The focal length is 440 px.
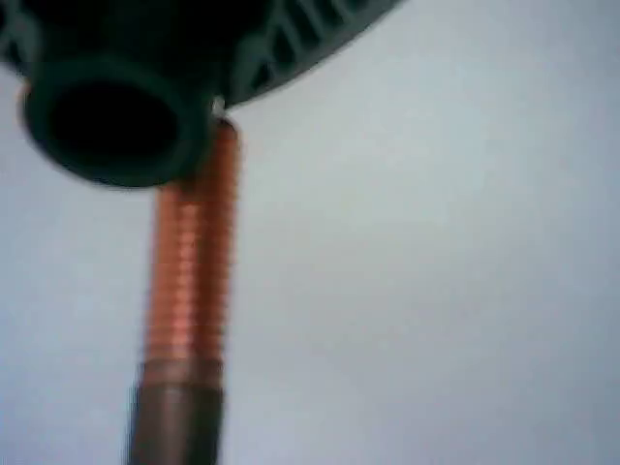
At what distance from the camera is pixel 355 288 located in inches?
9.36

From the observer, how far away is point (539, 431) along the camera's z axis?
0.189 metres

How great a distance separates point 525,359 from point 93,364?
0.673 ft

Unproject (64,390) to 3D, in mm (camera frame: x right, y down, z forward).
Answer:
(-109, 75, 200)

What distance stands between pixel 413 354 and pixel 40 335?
0.183 metres

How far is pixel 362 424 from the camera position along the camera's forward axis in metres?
0.191

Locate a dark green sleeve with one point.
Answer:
(114, 120)

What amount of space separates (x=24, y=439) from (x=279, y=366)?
111 mm

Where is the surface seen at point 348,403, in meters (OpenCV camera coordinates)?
(0.020, 0.080, 0.197)

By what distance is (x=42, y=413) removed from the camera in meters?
0.193

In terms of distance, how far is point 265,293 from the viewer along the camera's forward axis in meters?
0.235

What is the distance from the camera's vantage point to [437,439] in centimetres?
18.8

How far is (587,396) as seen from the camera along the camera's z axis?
19.8 cm

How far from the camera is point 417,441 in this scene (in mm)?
187

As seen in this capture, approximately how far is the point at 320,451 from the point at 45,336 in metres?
0.144
